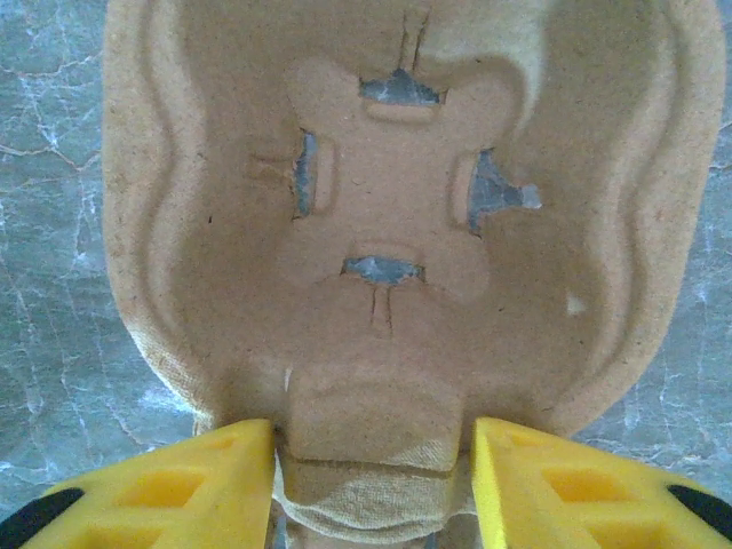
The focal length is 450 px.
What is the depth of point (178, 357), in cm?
8.4
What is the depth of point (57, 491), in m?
0.063
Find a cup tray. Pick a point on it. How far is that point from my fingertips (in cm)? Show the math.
Where the fingertips would meet: pixel (372, 439), depth ~ 9.3 cm
Cup tray: pixel (389, 195), depth ~ 11.8 cm
Forward = object depth - fingertip depth = 11.8 - 9.3 = 2.5 cm
Right of the fingertips ~ 0.5 cm
Down from the fingertips ~ -5.5 cm
Distance = sqrt(forward**2 + right**2 + down**2) = sqrt(2.5**2 + 0.5**2 + (-5.5)**2) = 6.1 cm
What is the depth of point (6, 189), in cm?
11.8
